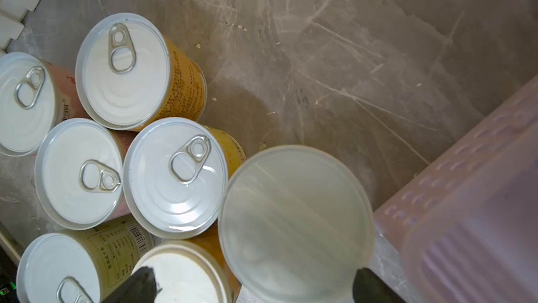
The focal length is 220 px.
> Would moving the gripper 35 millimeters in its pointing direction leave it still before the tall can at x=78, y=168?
yes
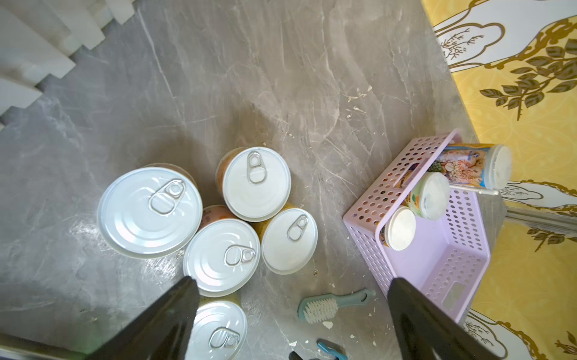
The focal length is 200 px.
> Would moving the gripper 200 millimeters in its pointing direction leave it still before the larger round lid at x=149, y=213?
no
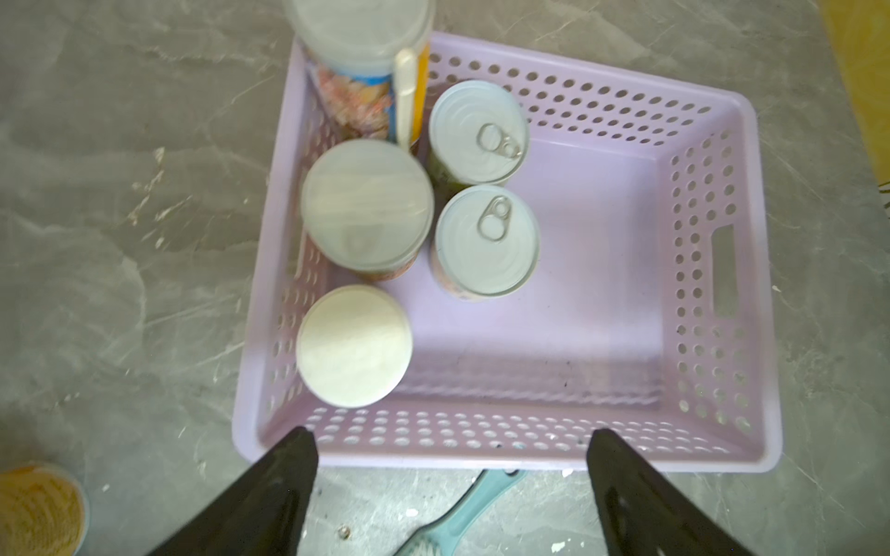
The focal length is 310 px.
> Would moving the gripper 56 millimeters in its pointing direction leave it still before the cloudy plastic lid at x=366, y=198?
yes
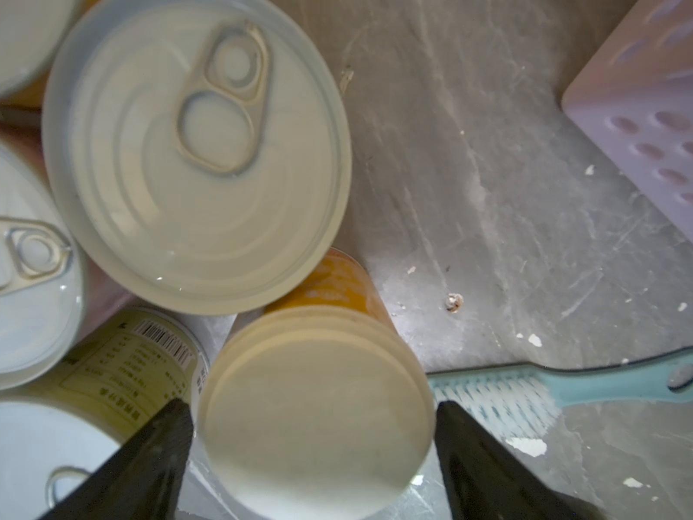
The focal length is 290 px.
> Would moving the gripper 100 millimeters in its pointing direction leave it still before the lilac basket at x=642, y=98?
no
